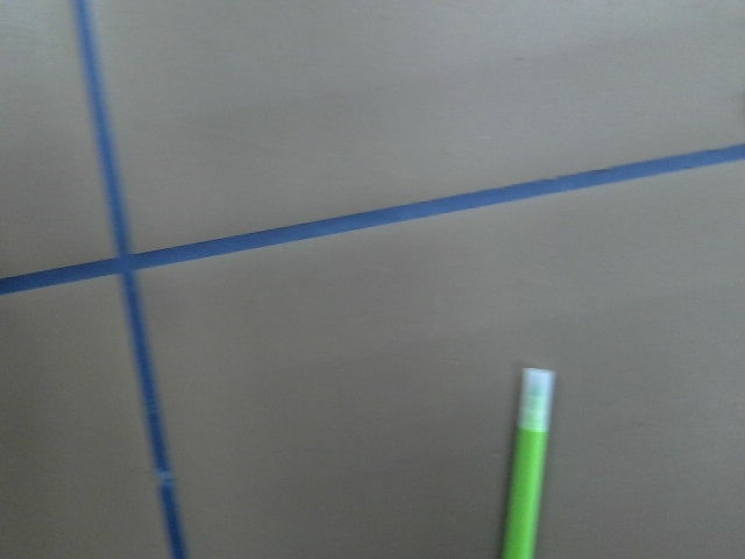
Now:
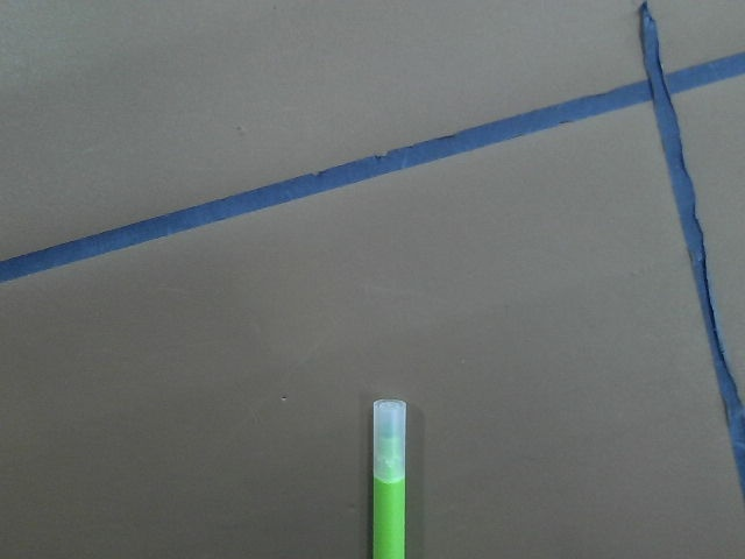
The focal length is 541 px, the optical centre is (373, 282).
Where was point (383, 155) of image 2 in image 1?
[552, 179]
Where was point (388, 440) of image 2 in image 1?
[536, 398]
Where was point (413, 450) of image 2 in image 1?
[552, 409]
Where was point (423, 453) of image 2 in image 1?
[559, 412]
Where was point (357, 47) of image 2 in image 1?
[540, 97]
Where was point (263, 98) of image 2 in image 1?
[465, 128]
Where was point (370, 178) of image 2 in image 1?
[540, 196]
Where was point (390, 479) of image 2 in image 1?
[535, 428]
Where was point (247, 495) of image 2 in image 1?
[418, 434]
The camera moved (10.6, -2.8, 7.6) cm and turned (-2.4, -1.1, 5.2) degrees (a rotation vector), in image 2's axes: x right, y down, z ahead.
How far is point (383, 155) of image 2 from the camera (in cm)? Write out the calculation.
In image 1: (552, 179)
Lens distortion: small
Corrected for the turn = (552, 179) rotated by (2.4, 1.1, -5.2) degrees = (554, 138)
Shift in x = 554 - 383 = 171 px
Pixels from centre = 554 - 373 = 181 px
Depth = (focal length * move right - pixels from centre * move ahead) / shift = (541 * 10.6 - 181 * 7.6) / 171 = (5734.6 - 1375.6) / 171 = 4359 / 171 = 25.5 cm
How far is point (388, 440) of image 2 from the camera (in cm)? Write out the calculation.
In image 1: (536, 398)
Lens distortion: small
Corrected for the turn = (536, 398) rotated by (2.4, 1.1, -5.2) degrees = (555, 360)
Shift in x = 555 - 388 = 167 px
Pixels from centre = 555 - 373 = 182 px
Depth = (focal length * move right - pixels from centre * move ahead) / shift = (541 * 10.6 - 182 * 7.6) / 167 = (5734.6 - 1383.2) / 167 = 4351.4 / 167 = 26.1 cm
